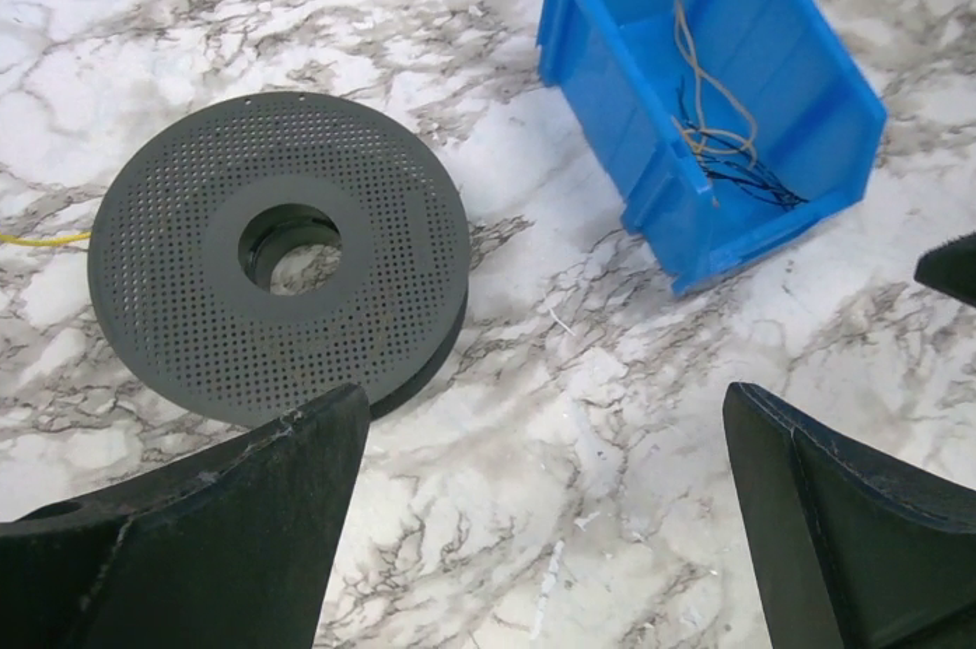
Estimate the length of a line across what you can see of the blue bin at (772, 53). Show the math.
Physical size ≈ 17.3 cm
Edge pixels: (595, 150), (825, 23)
Size in pixels = sqrt((825 - 595)^2 + (150 - 23)^2) = 263 px
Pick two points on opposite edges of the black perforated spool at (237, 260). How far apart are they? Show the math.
Physical size ≈ 19.8 cm
Edge pixels: (88, 271), (468, 244)
Size in pixels = sqrt((468 - 88)^2 + (271 - 244)^2) = 381 px
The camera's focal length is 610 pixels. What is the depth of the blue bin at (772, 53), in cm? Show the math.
Distance = focal length * physical size / size in pixels = 610 * 17.3 / 263 = 40.1 cm
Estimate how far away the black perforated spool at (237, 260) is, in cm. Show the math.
Distance = focal length * physical size / size in pixels = 610 * 19.8 / 381 = 31.7 cm
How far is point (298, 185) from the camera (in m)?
0.35
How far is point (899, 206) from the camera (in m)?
0.51
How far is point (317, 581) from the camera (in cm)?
11.7
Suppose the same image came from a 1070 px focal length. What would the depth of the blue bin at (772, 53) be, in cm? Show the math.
Distance = focal length * physical size / size in pixels = 1070 * 17.3 / 263 = 70.4 cm
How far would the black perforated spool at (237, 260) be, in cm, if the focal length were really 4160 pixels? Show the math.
Distance = focal length * physical size / size in pixels = 4160 * 19.8 / 381 = 216.2 cm
